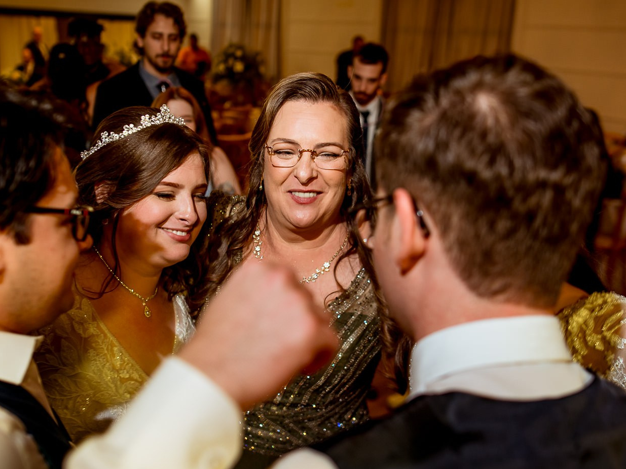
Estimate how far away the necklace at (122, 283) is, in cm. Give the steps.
Edge pixels: (93, 245), (151, 315)
Real span: about 13.7 cm
Span in pixels = sqrt((151 - 93)^2 + (315 - 245)^2) = 91 px
Focal length: about 690 px
Depth = focal length * real span / span in pixels = 690 * 13.7 / 91 = 103.9 cm
